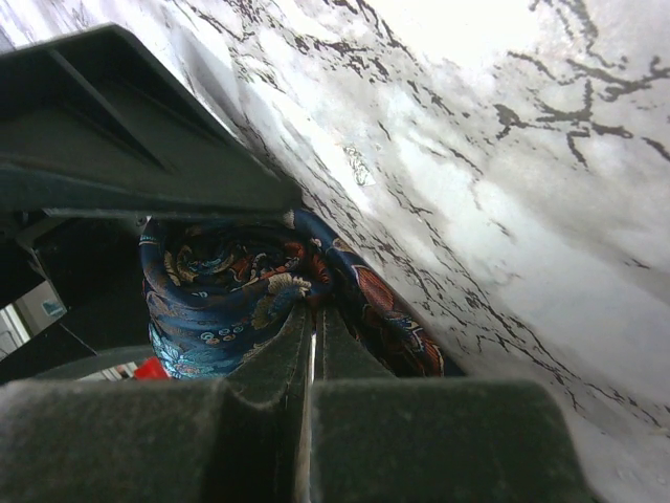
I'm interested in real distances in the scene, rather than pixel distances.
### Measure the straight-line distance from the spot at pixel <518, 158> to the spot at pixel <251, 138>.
9.5 cm

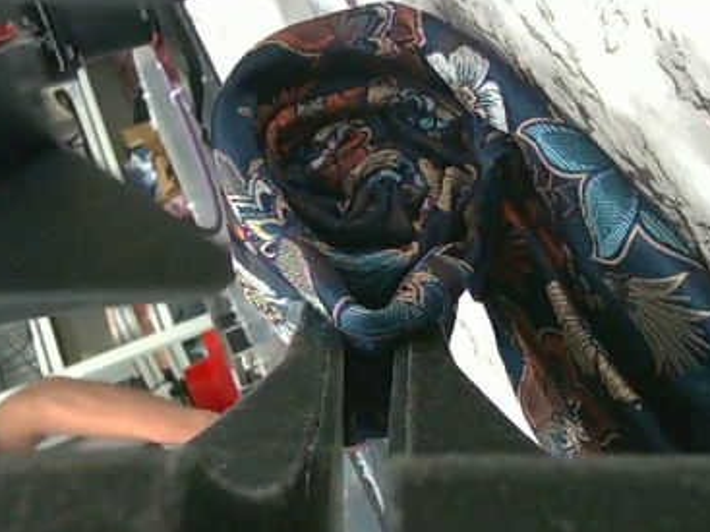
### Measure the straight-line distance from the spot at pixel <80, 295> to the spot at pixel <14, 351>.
238.4 cm

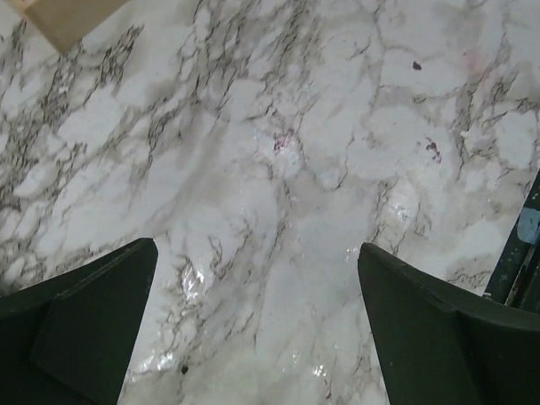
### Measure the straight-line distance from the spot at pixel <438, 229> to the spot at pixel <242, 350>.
19.0 cm

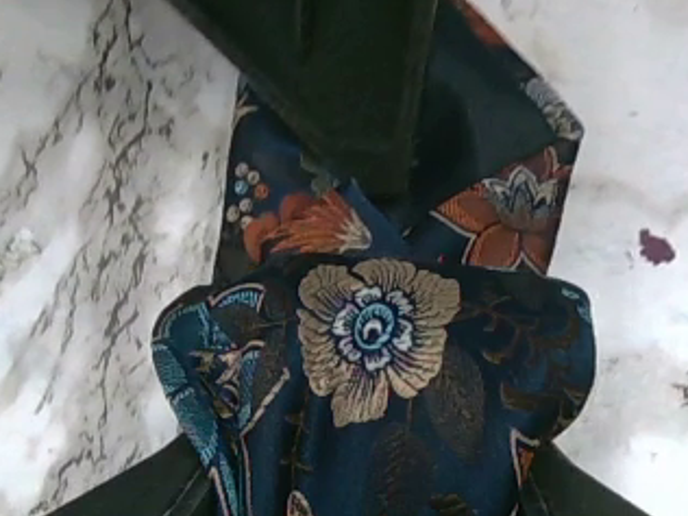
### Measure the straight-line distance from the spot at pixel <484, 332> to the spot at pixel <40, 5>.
13.8 cm

